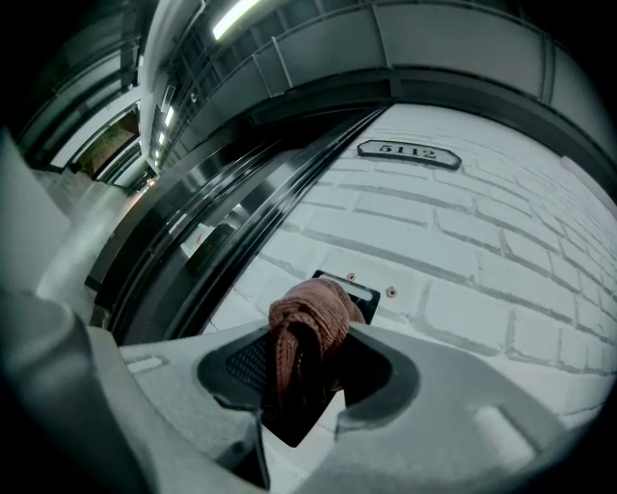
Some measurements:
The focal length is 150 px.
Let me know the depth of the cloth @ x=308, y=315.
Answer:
Somewhere near 7 centimetres.
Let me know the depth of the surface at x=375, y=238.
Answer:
Somewhere near 19 centimetres.
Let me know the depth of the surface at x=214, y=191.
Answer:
Somewhere near 88 centimetres.
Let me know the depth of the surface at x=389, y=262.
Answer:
Somewhere near 16 centimetres.
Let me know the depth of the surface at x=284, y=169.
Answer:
Somewhere near 30 centimetres.
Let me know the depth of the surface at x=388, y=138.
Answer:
Somewhere near 38 centimetres.
